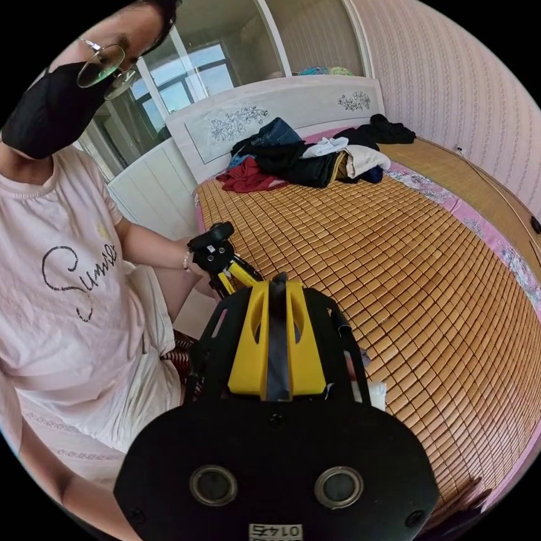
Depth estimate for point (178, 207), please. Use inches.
That's 46.6 in.

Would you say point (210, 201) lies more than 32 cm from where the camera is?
yes

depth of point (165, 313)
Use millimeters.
I'd say 410 mm.

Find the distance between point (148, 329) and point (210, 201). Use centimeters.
About 64.7 cm.

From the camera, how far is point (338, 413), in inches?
About 1.6 in from the camera.

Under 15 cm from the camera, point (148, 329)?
no

